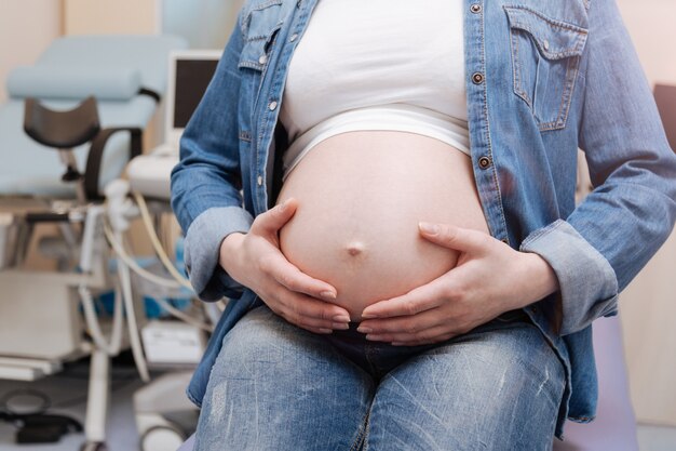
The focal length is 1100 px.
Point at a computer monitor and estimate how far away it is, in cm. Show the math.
Position in the image: (186, 88)
Edges: (167, 143), (200, 50)
Apparent span = sqrt((200 - 167)^2 + (143 - 50)^2) = 99 px
Physical span: about 29.9 cm
Distance from the camera = focal length * physical span / apparent span = 1100 * 29.9 / 99 = 332.2 cm
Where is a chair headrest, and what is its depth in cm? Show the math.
Position in the image: (73, 82)
Edges: (8, 81), (140, 83)
Apparent span = sqrt((140 - 8)^2 + (83 - 81)^2) = 132 px
Physical span: about 40.6 cm
Distance from the camera = focal length * physical span / apparent span = 1100 * 40.6 / 132 = 338.3 cm
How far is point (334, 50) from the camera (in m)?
1.78
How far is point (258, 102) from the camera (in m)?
1.81
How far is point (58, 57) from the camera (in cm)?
364.5
